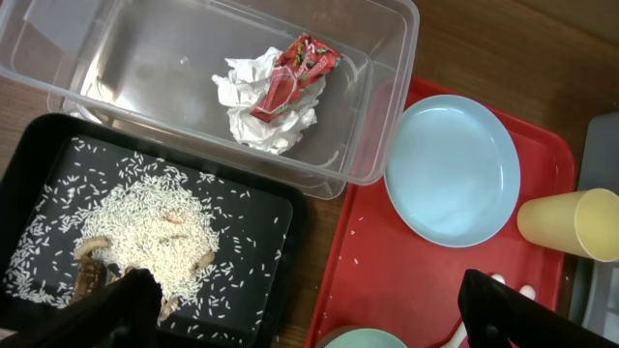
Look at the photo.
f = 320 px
The black tray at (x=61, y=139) lies ahead of the gripper tips, along the gripper axis, by 22 centimetres.
From the wrist cam's viewpoint, getting the tool on the red wrapper means going up.
Relative to the end effector, the black tray falls on the left.
Measured along the approach axis, the fingertips are short of the red wrapper by 29 centimetres.
